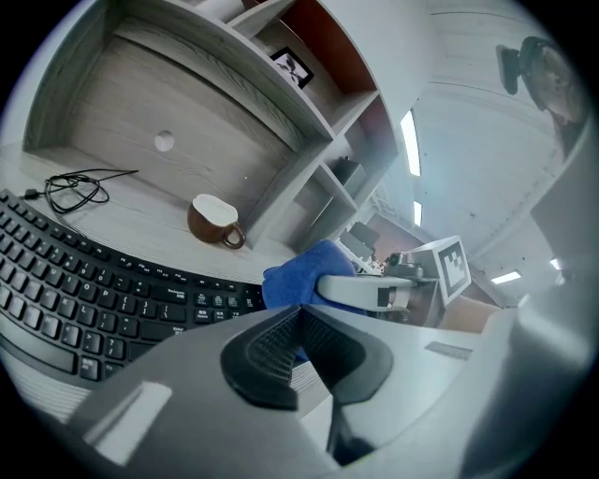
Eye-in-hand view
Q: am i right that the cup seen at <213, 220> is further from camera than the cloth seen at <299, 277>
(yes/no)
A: Yes.
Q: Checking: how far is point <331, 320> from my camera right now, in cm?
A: Estimated at 8.0 centimeters.
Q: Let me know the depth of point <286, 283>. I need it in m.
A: About 0.154 meters from the camera.
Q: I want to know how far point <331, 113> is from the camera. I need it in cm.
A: 33.2 centimeters from the camera.
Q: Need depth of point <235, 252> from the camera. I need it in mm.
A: Depth: 294 millimeters.
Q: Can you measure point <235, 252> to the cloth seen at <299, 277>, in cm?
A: I get 19.9 centimeters.
